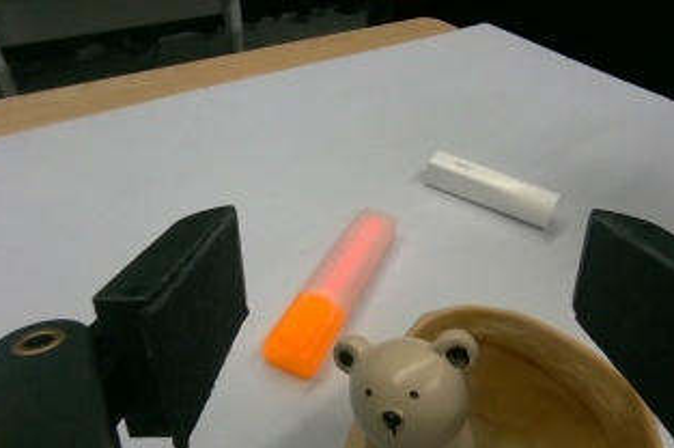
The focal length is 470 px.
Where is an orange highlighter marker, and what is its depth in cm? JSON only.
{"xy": [309, 328], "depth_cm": 21.4}
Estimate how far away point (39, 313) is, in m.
0.221
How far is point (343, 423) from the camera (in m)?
0.199
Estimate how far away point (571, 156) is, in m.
0.384
